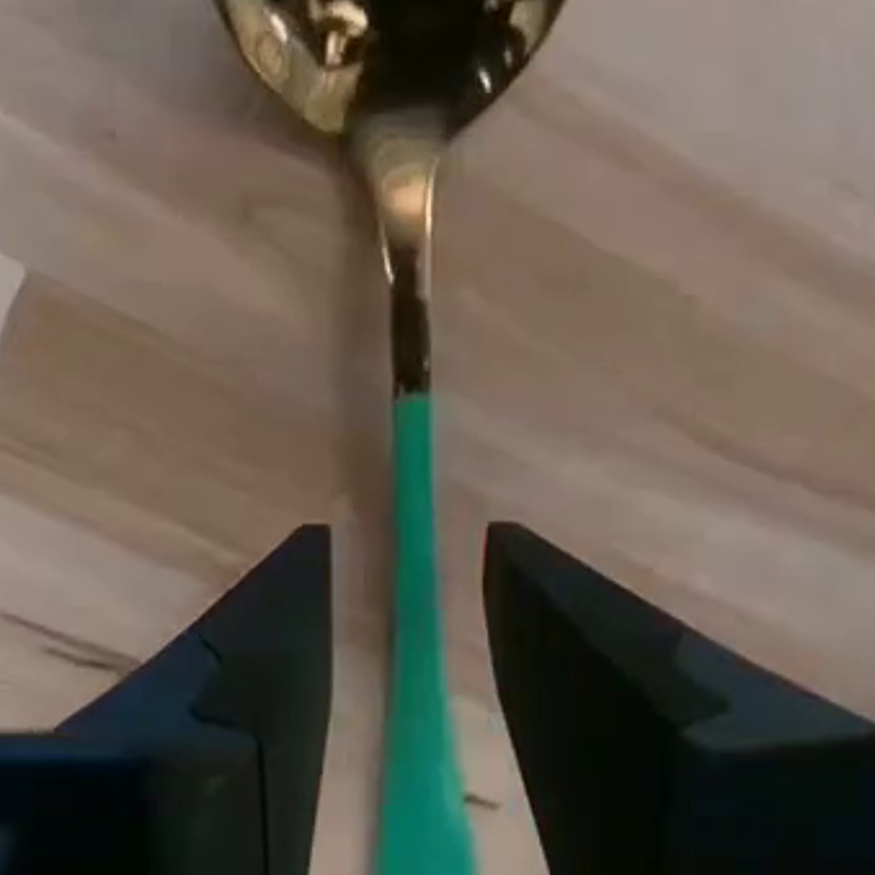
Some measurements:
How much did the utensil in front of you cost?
Can't tell from the photo
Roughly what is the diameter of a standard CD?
About 12 centimetres
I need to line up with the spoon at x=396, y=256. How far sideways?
0.3 cm to the left, more or less.
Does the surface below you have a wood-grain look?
Yes, it has a wood-grain look.
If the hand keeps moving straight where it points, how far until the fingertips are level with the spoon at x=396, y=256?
1.3 cm more.
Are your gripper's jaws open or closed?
Open
